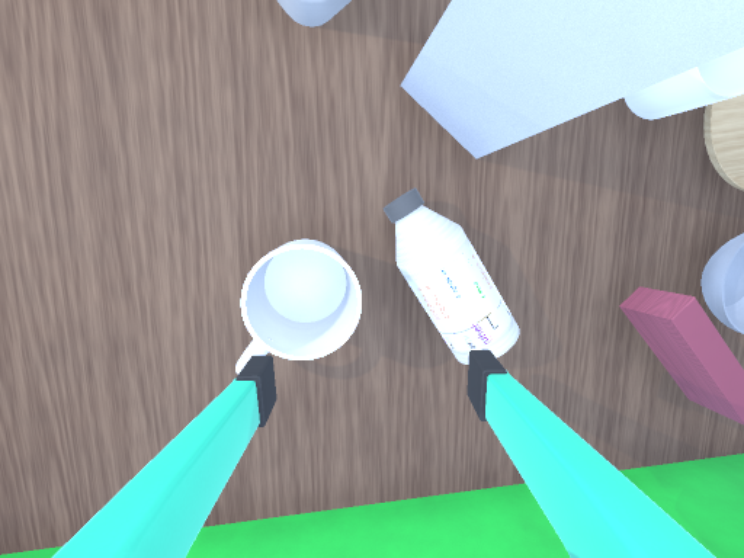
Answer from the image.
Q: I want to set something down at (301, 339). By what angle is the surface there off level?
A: ~90°
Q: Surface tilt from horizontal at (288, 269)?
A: ~0°
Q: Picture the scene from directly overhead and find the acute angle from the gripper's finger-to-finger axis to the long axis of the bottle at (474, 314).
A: ~58°
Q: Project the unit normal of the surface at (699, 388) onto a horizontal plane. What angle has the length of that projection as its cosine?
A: ~0°
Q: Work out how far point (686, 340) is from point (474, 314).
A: ~21 cm
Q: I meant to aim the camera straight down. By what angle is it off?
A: ~13°
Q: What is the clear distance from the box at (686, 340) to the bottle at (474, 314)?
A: ~13 cm
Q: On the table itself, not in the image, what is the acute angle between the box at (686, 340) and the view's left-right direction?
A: ~47°
